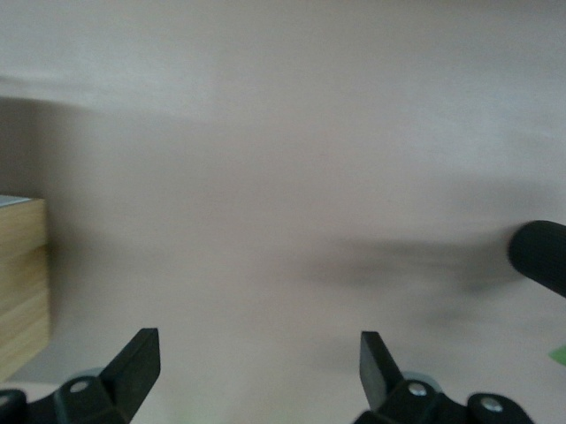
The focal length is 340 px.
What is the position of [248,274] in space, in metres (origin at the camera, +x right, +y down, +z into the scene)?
(-0.060, 0.100, 0.565)

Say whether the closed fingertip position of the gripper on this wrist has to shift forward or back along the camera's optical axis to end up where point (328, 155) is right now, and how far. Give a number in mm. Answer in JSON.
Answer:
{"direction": "forward", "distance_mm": 362}

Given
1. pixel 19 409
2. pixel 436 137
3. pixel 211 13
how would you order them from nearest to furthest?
pixel 19 409
pixel 211 13
pixel 436 137

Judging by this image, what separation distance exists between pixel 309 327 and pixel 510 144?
0.434 m

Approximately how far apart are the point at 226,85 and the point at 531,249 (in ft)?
1.710

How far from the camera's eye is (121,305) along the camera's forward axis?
1.892 feet

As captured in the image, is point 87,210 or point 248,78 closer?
point 248,78

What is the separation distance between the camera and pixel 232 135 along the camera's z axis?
52.1 cm

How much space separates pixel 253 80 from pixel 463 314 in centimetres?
51.3

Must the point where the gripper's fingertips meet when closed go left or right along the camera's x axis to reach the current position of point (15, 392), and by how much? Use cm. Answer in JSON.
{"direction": "left", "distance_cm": 10.5}

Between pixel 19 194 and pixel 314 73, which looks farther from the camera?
pixel 19 194

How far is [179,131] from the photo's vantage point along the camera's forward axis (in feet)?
1.704

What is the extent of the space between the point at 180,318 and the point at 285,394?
23.2 cm

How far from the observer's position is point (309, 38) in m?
0.493

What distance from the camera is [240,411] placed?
619 mm

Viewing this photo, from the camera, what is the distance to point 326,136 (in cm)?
52.1

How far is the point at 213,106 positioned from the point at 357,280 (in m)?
0.358

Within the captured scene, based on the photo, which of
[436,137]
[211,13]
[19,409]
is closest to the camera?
[19,409]

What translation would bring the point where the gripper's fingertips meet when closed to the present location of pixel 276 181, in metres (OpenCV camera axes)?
(-0.003, -0.109, 0.370)

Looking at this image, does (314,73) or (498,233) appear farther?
(498,233)

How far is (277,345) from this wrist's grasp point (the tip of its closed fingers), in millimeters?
460

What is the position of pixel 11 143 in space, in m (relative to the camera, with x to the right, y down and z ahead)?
(-0.423, -0.108, 0.523)

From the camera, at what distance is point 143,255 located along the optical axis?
0.559m

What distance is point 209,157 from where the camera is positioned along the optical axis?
527 millimetres

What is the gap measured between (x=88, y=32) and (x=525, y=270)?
749mm

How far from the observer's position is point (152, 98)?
510 millimetres

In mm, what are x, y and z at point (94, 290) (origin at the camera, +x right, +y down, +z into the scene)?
(-321, 129, 571)
